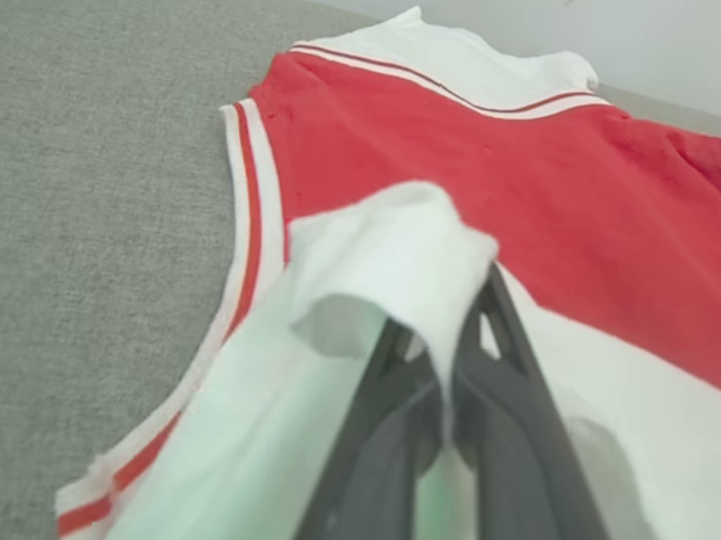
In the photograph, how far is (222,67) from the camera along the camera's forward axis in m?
0.274

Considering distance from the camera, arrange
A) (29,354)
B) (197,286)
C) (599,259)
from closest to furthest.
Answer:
(29,354)
(197,286)
(599,259)

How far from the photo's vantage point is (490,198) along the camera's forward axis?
251mm

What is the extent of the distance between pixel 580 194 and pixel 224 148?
0.139m

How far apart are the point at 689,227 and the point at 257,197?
0.187m

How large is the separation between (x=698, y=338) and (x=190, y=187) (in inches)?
7.21

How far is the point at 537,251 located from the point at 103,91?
6.48 inches

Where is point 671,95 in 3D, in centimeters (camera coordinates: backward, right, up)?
(-57.5, 29.0, 16.2)

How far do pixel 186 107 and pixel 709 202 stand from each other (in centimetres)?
23.2

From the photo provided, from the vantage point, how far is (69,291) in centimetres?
18.2

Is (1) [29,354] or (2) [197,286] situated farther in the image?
(2) [197,286]

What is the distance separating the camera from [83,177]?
21.0 centimetres

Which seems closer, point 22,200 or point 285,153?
point 22,200

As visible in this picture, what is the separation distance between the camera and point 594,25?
0.529 metres

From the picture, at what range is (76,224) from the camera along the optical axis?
7.75 inches

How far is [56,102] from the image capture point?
0.756 feet

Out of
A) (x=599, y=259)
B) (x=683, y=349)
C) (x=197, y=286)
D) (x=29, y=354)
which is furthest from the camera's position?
(x=599, y=259)

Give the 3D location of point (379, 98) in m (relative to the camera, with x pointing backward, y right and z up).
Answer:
(-0.275, 0.009, 0.072)

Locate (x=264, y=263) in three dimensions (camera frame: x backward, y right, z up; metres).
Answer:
(-0.199, -0.027, 0.002)

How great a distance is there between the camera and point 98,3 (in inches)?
11.30

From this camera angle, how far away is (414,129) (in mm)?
267

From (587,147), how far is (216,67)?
16.1 cm

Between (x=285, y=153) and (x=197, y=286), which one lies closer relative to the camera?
(x=197, y=286)
